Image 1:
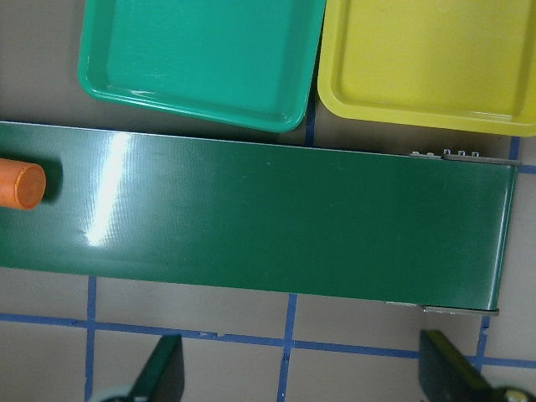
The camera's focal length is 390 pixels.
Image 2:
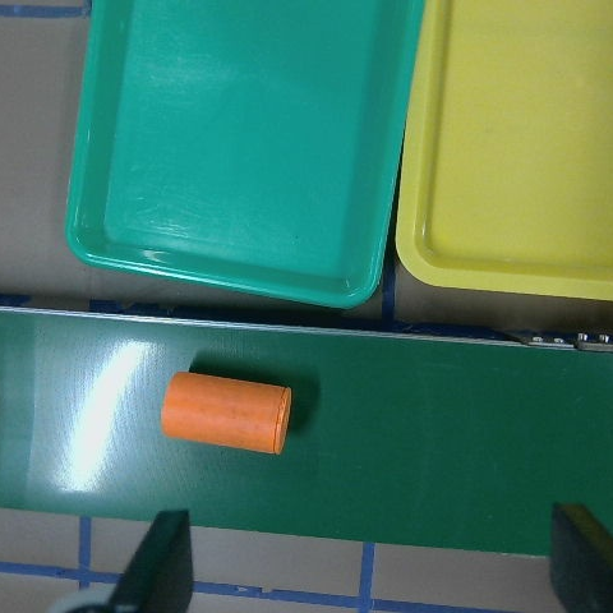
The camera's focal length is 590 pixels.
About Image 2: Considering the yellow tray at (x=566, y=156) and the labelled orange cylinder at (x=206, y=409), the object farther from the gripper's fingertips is the yellow tray.
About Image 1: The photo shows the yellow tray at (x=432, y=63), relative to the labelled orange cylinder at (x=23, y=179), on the right.
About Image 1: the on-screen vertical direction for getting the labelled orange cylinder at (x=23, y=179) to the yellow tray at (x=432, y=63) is up
